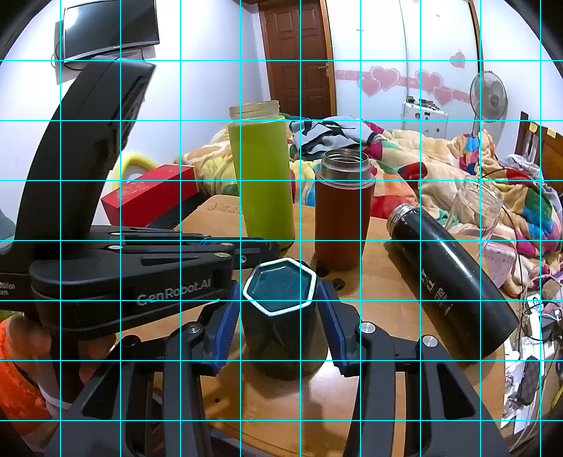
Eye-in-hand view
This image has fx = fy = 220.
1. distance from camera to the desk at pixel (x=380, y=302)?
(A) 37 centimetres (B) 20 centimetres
B
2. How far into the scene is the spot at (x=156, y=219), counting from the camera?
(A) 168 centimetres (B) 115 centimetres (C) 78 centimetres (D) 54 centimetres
D
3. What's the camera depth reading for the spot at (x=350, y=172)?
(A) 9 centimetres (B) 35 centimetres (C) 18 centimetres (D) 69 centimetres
C
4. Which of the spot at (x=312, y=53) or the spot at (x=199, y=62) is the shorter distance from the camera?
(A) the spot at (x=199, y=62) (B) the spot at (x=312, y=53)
A
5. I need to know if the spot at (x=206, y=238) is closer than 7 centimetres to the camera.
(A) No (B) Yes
A
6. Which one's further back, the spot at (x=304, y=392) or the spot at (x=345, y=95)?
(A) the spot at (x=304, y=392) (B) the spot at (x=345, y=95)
B
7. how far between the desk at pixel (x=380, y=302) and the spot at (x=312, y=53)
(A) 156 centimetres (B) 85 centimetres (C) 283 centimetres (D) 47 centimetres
C
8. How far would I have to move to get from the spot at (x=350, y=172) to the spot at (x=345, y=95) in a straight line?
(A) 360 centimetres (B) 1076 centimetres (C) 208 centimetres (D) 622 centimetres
C
